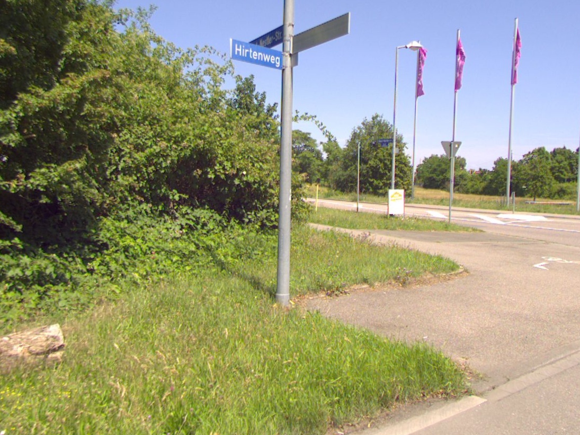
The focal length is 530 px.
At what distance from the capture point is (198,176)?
11240 mm

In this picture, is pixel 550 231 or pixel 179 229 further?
pixel 550 231

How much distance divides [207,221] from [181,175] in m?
1.12

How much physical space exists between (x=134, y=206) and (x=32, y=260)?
3.24 metres

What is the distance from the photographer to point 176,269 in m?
8.20

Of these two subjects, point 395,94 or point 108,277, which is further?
point 395,94

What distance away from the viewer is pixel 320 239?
10.9 metres

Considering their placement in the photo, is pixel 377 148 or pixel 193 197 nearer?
pixel 193 197

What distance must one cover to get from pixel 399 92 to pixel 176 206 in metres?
11.9

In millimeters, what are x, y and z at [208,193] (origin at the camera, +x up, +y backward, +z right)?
(541, -11909, -1876)

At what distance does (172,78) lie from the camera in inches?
481

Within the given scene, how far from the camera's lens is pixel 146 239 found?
32.1ft

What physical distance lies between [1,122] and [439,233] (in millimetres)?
12668

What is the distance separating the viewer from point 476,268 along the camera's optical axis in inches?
365

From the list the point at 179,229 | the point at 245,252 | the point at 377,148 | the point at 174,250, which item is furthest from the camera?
the point at 377,148

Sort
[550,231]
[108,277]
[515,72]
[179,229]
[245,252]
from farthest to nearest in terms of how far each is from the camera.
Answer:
[515,72], [550,231], [179,229], [245,252], [108,277]

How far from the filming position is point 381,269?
25.6 feet

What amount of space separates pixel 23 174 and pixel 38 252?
190 centimetres

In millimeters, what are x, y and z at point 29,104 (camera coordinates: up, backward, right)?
(1445, -6704, -3456)

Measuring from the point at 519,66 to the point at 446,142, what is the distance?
18876mm

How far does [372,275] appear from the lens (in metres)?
7.44

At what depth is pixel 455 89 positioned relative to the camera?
123 feet

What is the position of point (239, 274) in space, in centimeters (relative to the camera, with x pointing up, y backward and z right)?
(-79, -752, -73)
